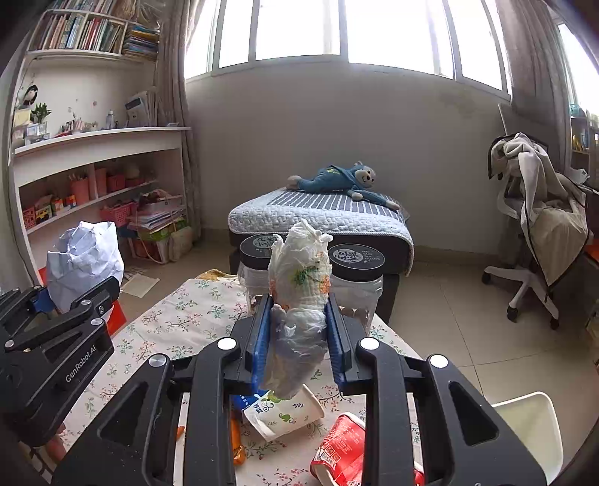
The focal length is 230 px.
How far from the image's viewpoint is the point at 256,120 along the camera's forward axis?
1.100 m

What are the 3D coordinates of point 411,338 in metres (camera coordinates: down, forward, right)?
(0.325, 0.689, 0.386)

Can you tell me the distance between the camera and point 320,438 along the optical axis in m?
0.215

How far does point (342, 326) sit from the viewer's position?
0.293 ft

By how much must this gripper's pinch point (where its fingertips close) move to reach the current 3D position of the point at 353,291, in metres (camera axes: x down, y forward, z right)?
(0.031, 0.195, 0.076)

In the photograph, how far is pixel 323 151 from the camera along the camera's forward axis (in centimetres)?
110.5

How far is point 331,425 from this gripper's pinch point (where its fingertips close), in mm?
231

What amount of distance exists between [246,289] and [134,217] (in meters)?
1.047

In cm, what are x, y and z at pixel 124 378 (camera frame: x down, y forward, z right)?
(22.5, 25.3, -29.3)

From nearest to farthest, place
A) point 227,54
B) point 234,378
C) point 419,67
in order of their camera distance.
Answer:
point 234,378, point 419,67, point 227,54

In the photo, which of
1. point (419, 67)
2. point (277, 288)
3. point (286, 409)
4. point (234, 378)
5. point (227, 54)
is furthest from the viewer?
point (227, 54)

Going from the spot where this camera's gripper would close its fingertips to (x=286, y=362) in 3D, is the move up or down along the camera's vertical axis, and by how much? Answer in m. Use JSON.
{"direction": "down", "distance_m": 0.019}

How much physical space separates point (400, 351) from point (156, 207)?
3.961 ft

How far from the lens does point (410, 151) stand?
100.6 cm

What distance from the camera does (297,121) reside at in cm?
106.6

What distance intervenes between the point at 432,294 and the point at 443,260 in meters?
0.373

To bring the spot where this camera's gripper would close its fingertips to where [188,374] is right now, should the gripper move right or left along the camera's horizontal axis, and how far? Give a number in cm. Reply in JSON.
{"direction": "left", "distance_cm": 4.0}

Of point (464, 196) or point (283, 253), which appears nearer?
point (283, 253)

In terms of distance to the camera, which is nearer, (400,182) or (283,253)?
(283,253)

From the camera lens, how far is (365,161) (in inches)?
42.57

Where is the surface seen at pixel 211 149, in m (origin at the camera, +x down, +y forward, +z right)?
(-0.559, 1.208, -0.518)

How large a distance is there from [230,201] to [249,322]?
131.4 centimetres

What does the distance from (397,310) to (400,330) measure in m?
0.114

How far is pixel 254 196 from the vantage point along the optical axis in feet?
4.176

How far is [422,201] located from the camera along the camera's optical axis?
3.576 feet

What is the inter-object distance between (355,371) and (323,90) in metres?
1.230

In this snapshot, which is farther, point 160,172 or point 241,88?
point 160,172
